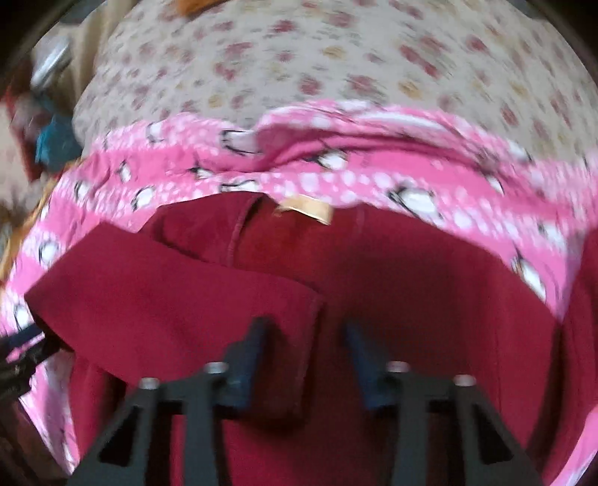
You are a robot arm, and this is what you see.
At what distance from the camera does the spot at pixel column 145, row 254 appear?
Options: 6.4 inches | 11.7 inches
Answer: 6.4 inches
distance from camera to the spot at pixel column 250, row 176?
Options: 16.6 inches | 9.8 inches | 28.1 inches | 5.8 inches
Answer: 9.8 inches
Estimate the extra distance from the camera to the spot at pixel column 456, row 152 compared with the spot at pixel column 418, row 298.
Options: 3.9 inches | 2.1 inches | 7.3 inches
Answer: 2.1 inches
